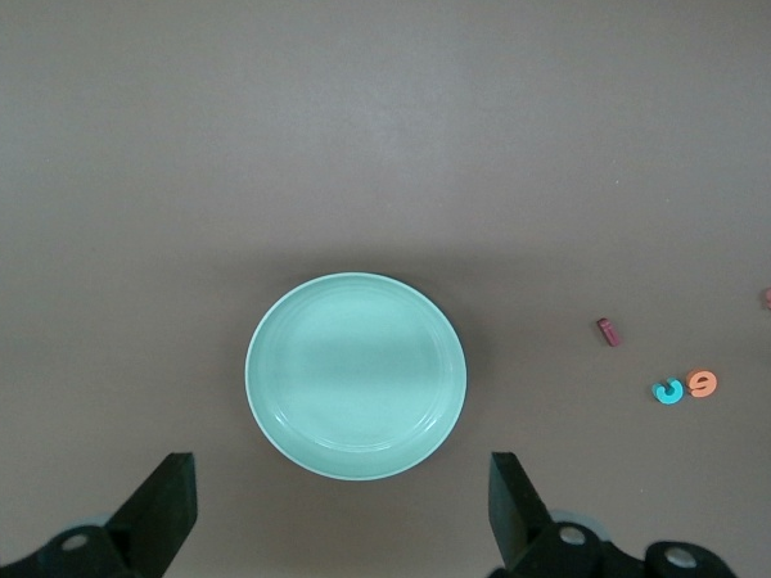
How far apart are the fingertips and the green plate at pixel (355, 362) (centimetres)?
30.3 cm, roughly.
